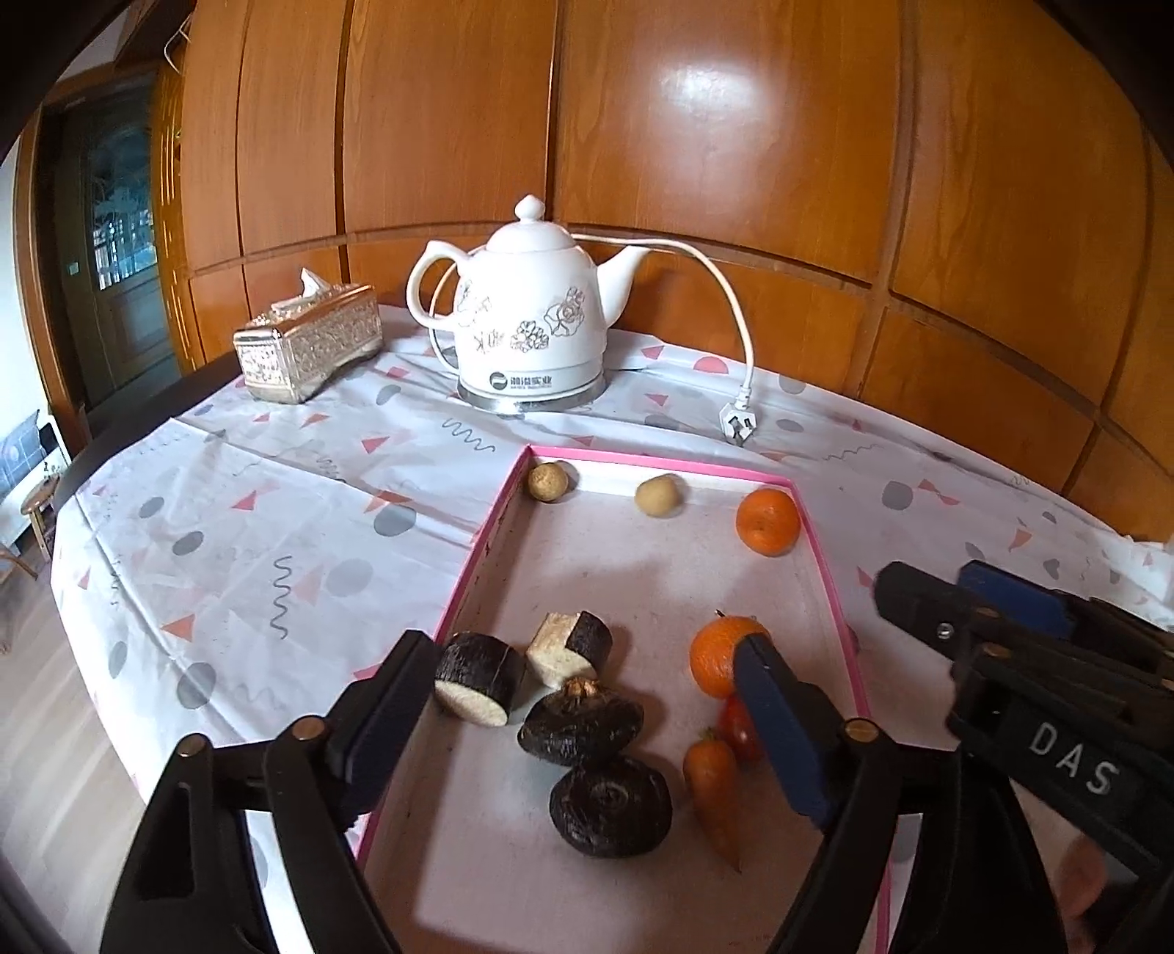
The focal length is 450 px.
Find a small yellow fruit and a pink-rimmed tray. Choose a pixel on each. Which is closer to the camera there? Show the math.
Small yellow fruit: at (658, 494), depth ~ 28.7 cm
Pink-rimmed tray: at (467, 862), depth ~ 12.8 cm
Comparison: 12.8 < 28.7
Closer to the camera: pink-rimmed tray
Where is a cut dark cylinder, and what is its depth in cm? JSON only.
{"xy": [478, 671], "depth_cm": 16.3}
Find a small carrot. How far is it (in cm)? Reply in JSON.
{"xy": [711, 766], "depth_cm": 14.8}
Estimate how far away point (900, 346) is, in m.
0.39
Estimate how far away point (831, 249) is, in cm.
36.2
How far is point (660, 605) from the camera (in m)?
0.24
